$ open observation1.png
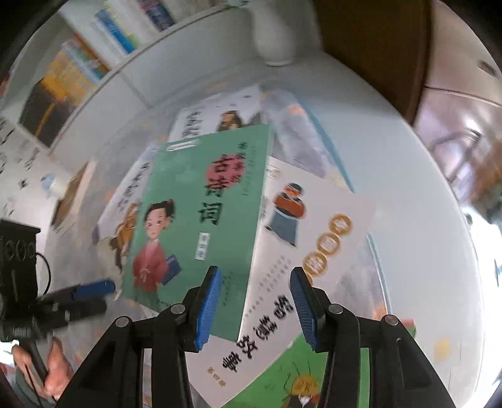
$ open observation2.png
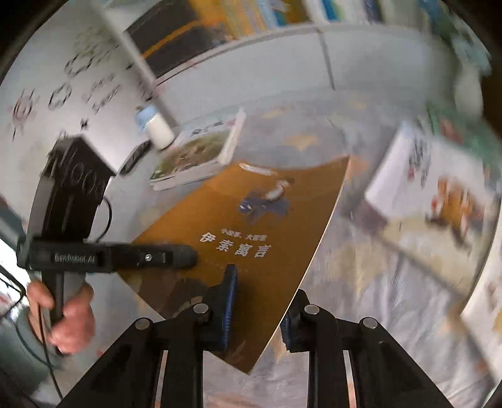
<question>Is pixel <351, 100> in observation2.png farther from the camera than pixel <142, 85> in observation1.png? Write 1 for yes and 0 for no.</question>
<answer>0</answer>
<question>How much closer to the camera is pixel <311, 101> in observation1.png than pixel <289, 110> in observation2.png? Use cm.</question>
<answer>10.6 centimeters.</answer>
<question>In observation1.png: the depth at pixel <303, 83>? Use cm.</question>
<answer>Approx. 26.4 centimeters.</answer>
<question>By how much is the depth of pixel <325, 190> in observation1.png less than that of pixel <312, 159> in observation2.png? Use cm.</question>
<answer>6.8 centimeters.</answer>
